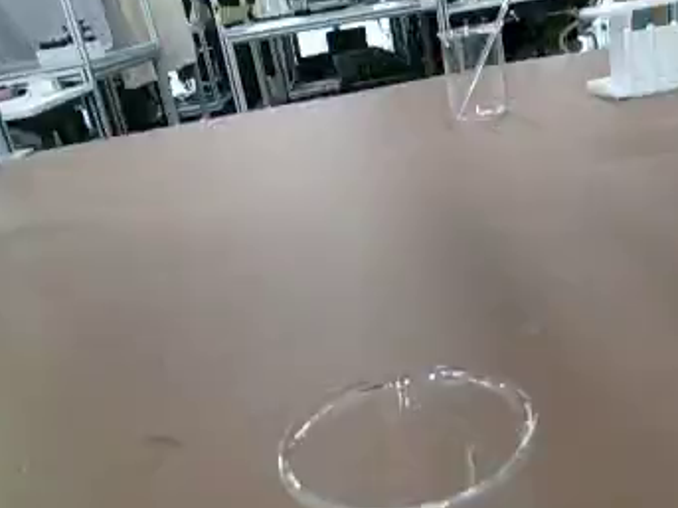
(1) The spot at pixel (119, 163) or the spot at pixel (619, 455), farther from camera?
Solution: The spot at pixel (119, 163).
(2) What distance is the spot at pixel (429, 338) from the camera at in cm?
Solution: 38 centimetres.
(3) How far back from the lens is the spot at pixel (84, 169) in cm?
Solution: 109 centimetres.
(4) Is the spot at pixel (317, 202) or is the spot at pixel (532, 503) the farther one from the camera?
Solution: The spot at pixel (317, 202).
(5) dist the spot at pixel (119, 163) to the spot at pixel (84, 169) in cm?
Solution: 5 centimetres.
(6) What's the distance to the spot at pixel (80, 236) from the camera position in cm?
Solution: 72 centimetres.
